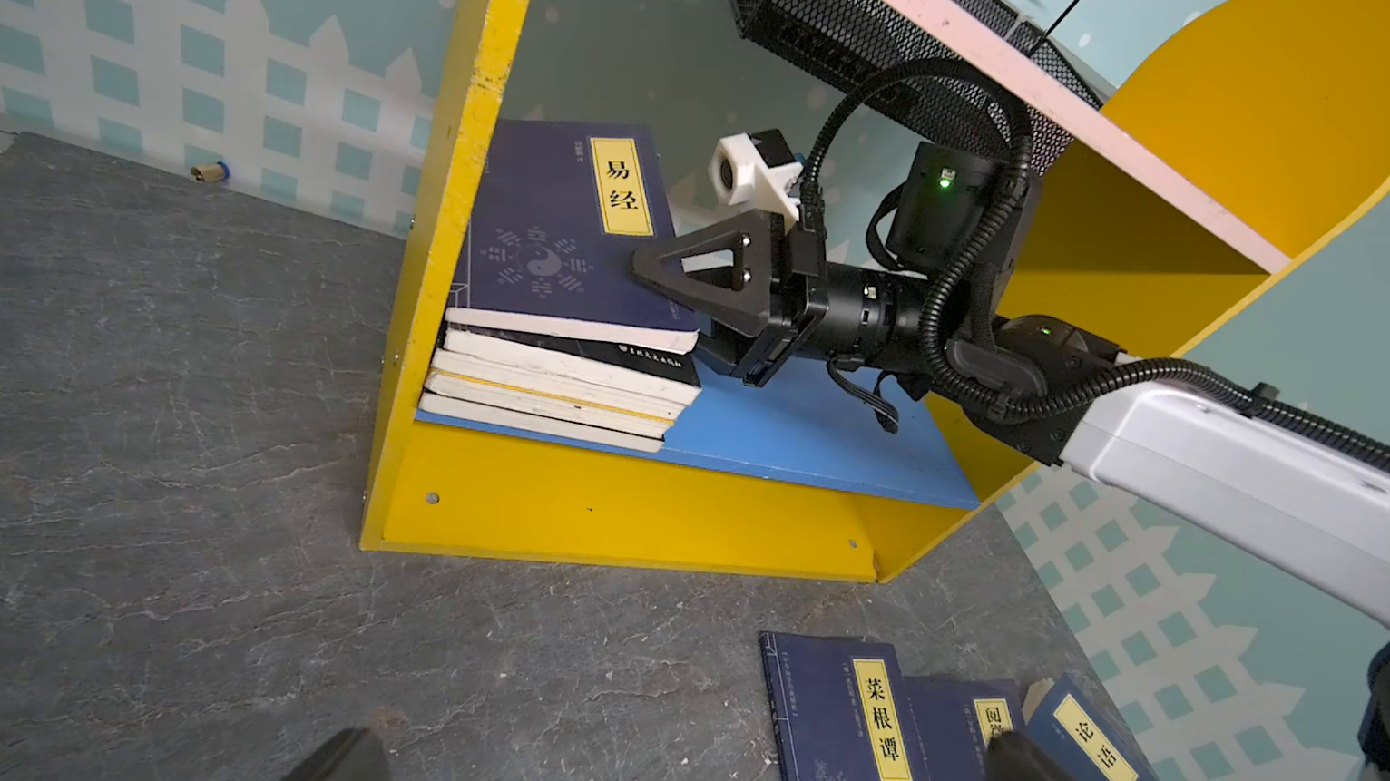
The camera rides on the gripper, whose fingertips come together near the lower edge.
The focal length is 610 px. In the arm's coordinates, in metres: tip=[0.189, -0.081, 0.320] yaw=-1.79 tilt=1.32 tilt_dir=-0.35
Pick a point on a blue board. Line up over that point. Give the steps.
Blue board: pixel (791, 429)
Where the gripper would land: below the picture
Error right in the picture ≈ 0.194 m
Error up in the picture ≈ 0.318 m
Picture right, in the arm's axes = (cos(yaw), sin(yaw)) = (cos(-1.79), sin(-1.79)) = (-0.217, -0.976)
Picture up, in the arm's axes = (-sin(yaw), cos(yaw)) = (0.976, -0.217)
Move = error right * picture right + error up * picture up = 0.194 * (-0.217, -0.976) + 0.318 * (0.976, -0.217) = (0.268, -0.258) m
Target = tip + move = (0.189, -0.081) + (0.268, -0.258) = (0.457, -0.339) m
Distance to move = sqrt(0.268^2 + (-0.258)^2) = 0.372 m
Lined up before moving (within 0.02 m)? 0.372 >= 0.02, so no
